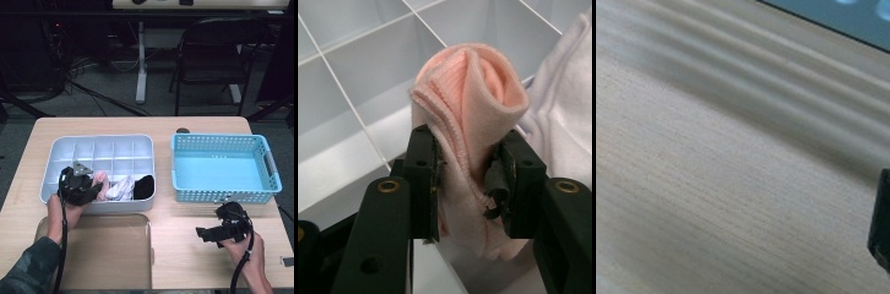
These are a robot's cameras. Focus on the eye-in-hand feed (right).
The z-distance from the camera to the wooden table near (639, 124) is 14 cm.
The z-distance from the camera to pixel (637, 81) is 14 cm.
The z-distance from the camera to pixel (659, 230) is 13 cm.
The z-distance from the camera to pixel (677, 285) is 12 cm.
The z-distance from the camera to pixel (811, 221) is 13 cm.
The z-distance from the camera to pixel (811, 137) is 14 cm.
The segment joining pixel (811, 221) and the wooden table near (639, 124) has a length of 7 cm.
